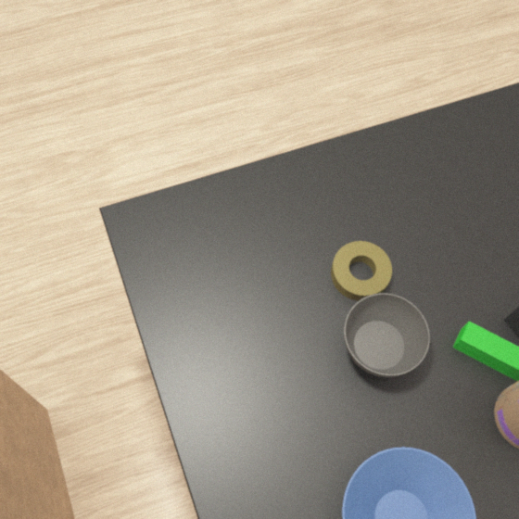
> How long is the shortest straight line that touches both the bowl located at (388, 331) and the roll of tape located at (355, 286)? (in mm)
14
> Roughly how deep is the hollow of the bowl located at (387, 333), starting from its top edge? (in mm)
42
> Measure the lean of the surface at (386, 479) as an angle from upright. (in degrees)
48
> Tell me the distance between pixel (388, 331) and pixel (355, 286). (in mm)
63
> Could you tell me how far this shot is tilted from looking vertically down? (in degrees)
24
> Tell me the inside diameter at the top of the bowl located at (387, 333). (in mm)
90
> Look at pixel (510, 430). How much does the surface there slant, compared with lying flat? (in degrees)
90
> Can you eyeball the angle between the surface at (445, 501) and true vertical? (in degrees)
48
